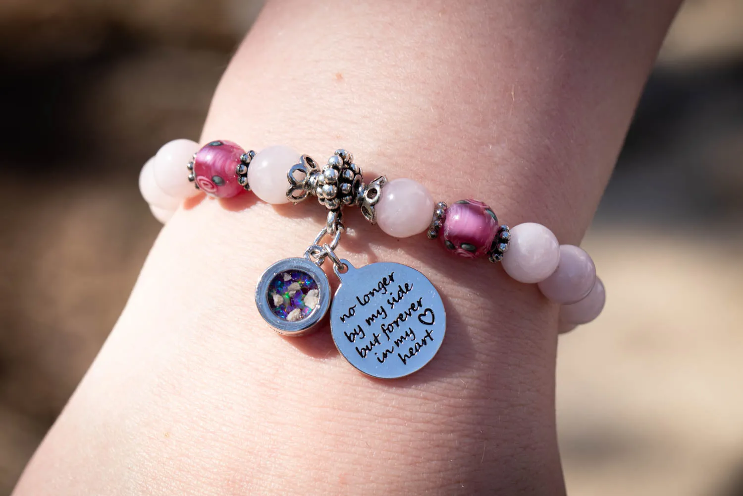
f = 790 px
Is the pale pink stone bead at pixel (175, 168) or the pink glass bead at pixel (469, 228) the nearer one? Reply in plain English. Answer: The nearer to the camera, of the pale pink stone bead at pixel (175, 168) and the pink glass bead at pixel (469, 228), is the pink glass bead.
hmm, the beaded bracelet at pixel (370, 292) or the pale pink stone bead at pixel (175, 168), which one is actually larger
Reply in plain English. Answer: The larger object between the beaded bracelet at pixel (370, 292) and the pale pink stone bead at pixel (175, 168) turns out to be the beaded bracelet.
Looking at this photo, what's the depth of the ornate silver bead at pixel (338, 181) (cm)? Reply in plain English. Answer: The picture puts the ornate silver bead at pixel (338, 181) at a depth of 12.9 centimeters.
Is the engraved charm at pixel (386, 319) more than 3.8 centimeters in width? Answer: no
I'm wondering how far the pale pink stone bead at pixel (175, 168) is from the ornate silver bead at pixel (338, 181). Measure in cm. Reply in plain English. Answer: From the ornate silver bead at pixel (338, 181) to the pale pink stone bead at pixel (175, 168) it is 3.9 centimeters.
